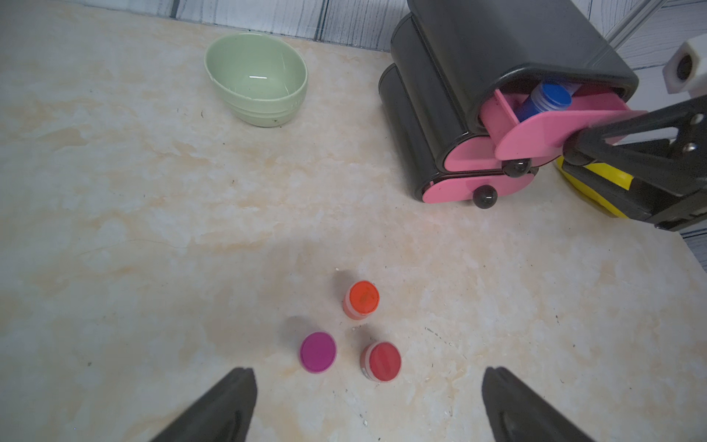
Looking at this photo, what's the depth of the table at (115,192)? Answer: ~25.0 cm
Looking at this photo, what's the depth of the drawer at (498,46)? Answer: ~21.3 cm
Looking at this photo, what's the depth of the spot at pixel (158,413)? Answer: ~19.4 cm
Looking at this photo, what's the depth of the orange can at (361,297)? Answer: ~23.8 cm
